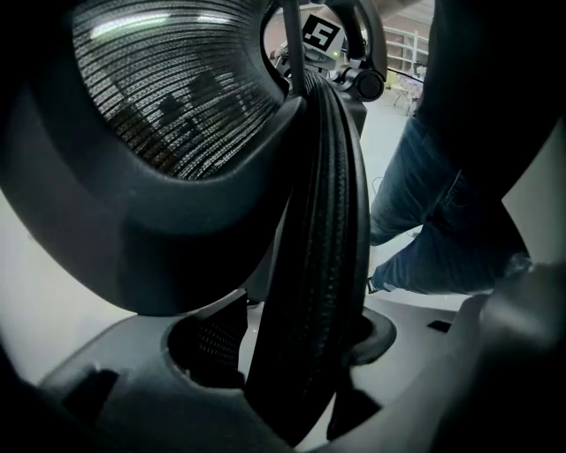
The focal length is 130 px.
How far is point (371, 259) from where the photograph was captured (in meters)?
0.878
